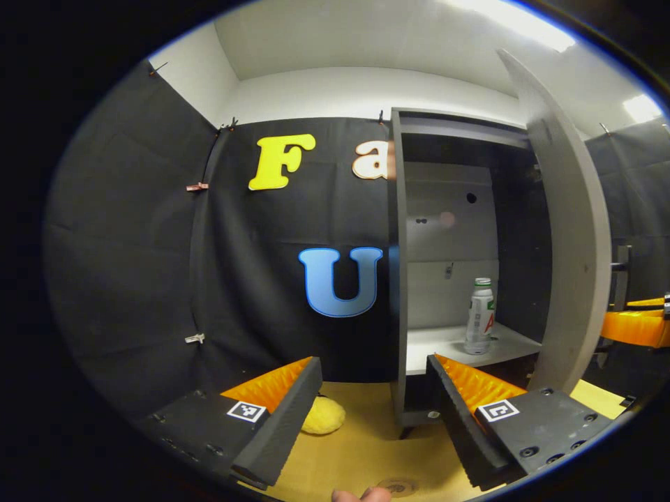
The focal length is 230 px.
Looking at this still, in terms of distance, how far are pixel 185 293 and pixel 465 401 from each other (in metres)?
0.94

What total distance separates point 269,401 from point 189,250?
2.975 feet

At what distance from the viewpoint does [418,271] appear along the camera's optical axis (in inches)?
23.47

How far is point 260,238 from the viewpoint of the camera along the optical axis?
0.83 metres

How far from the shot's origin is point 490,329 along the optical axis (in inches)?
14.07

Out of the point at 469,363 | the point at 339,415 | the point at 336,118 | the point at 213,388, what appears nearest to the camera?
the point at 469,363

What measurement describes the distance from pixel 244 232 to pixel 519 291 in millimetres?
956

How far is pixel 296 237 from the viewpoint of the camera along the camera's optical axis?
2.697ft

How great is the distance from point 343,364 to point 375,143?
1043mm

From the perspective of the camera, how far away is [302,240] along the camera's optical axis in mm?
820

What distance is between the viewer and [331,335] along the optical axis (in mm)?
779

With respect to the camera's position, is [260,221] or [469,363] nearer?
[469,363]

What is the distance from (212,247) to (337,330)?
62.3cm

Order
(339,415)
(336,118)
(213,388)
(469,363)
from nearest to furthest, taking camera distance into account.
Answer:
(469,363) → (339,415) → (213,388) → (336,118)

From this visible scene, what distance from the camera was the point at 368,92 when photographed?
0.95 meters

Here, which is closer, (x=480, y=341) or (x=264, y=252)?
(x=480, y=341)

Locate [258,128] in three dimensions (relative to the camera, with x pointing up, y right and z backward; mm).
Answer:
(673, -405, -903)

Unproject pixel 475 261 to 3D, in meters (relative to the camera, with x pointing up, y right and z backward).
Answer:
(-0.037, 0.421, -0.575)

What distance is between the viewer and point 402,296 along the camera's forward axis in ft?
1.05

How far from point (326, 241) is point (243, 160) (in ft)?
1.90

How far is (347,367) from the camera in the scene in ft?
2.51

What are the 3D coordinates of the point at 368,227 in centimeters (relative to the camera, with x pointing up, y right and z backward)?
(9.8, 12.1, -81.1)

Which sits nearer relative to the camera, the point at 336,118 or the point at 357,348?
the point at 357,348
